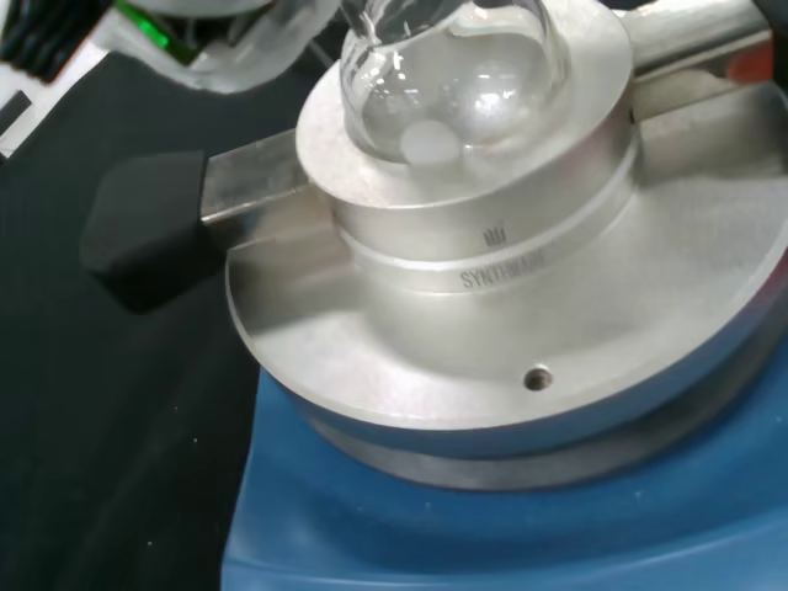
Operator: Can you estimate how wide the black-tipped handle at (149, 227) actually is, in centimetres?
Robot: About 3.0 centimetres
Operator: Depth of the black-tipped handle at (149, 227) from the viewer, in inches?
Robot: About 7.0 inches
